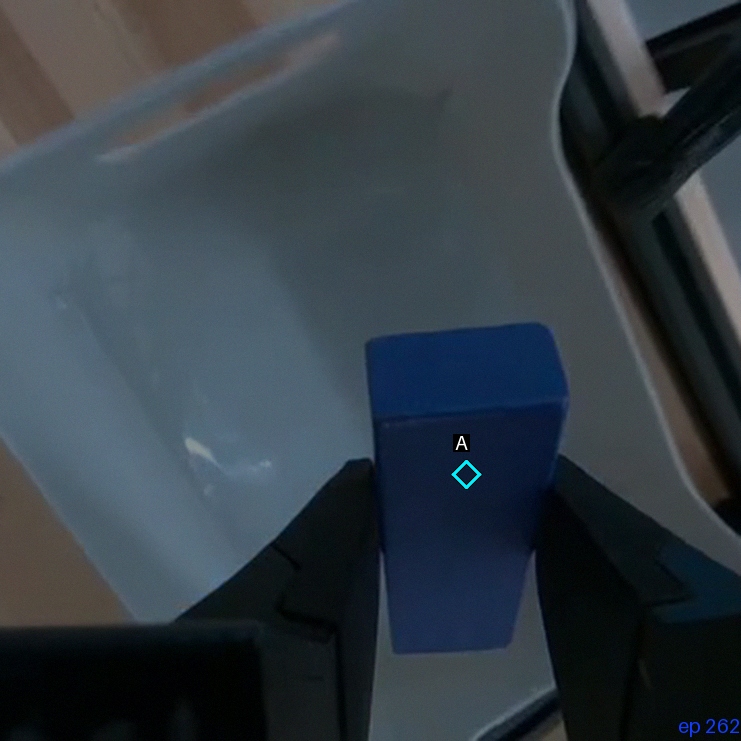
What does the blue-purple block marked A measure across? 0.023 m
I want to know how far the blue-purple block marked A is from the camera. 0.088 m
